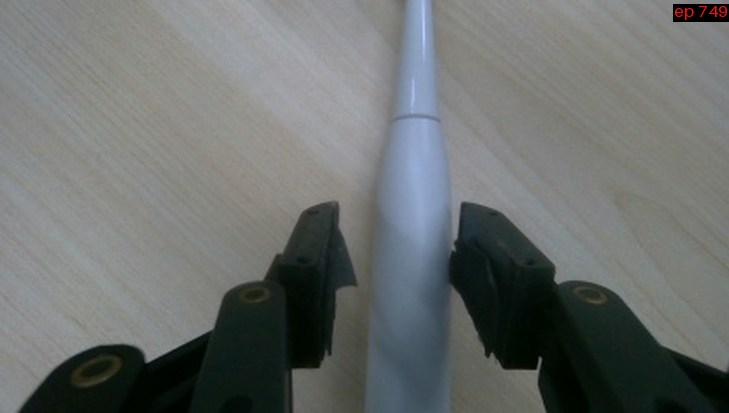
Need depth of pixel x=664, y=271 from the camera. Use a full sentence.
The camera's distance to pixel x=664, y=271 comes out to 13.6 centimetres.

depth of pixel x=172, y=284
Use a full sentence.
The photo places pixel x=172, y=284 at a depth of 13.3 centimetres.

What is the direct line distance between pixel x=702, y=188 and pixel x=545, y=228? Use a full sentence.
The Euclidean distance from pixel x=702, y=188 to pixel x=545, y=228 measures 6.2 centimetres.

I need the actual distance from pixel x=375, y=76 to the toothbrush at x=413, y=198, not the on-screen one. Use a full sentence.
The Euclidean distance from pixel x=375, y=76 to the toothbrush at x=413, y=198 measures 6.4 centimetres.

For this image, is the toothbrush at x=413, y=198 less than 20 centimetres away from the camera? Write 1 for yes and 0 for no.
1

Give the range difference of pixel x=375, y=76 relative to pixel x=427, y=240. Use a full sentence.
The offset in depth of pixel x=375, y=76 relative to pixel x=427, y=240 is 4.4 centimetres.

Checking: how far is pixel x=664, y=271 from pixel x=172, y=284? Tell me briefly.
Straight-line distance, pixel x=664, y=271 to pixel x=172, y=284: 17.9 centimetres.

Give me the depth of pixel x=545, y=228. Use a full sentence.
Pixel x=545, y=228 lies at roughly 13.7 centimetres from the camera.

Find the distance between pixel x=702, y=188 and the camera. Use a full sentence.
Pixel x=702, y=188 is at a depth of 13.9 centimetres.

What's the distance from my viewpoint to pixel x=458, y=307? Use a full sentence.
The photo places pixel x=458, y=307 at a depth of 12.3 centimetres.

